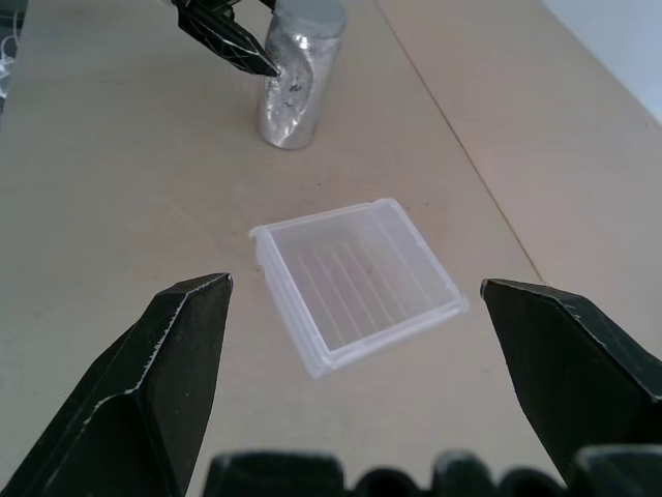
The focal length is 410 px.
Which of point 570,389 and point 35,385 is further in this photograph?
point 35,385

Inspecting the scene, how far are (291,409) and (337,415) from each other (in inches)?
1.10

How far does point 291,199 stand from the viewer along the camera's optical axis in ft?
1.072

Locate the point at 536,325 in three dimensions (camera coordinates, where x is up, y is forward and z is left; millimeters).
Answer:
(-15, 80, -42)

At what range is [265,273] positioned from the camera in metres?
0.277

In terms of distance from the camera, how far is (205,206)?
0.298 metres

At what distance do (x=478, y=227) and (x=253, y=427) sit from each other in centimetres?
26.1

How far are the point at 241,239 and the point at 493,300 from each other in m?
0.218

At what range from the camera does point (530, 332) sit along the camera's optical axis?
0.271 ft

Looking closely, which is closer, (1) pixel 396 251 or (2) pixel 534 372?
(2) pixel 534 372

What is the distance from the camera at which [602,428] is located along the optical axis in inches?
2.54

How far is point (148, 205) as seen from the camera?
0.931 feet

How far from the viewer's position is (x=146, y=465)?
0.063 meters

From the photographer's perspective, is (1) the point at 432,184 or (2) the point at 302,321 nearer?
(2) the point at 302,321

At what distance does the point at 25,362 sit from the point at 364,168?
285 mm

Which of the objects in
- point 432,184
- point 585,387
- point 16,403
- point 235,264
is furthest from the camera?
point 432,184

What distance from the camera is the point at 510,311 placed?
90 millimetres

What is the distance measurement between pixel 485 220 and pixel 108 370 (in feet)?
1.214

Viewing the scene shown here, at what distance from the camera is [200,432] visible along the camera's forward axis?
0.078 m

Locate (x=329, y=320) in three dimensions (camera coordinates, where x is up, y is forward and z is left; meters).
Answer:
(-0.048, 0.274, -0.002)

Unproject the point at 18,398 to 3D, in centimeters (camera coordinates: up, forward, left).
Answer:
(-7.4, 19.9, 15.4)

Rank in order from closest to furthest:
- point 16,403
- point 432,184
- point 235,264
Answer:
point 16,403
point 235,264
point 432,184

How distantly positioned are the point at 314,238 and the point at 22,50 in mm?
286
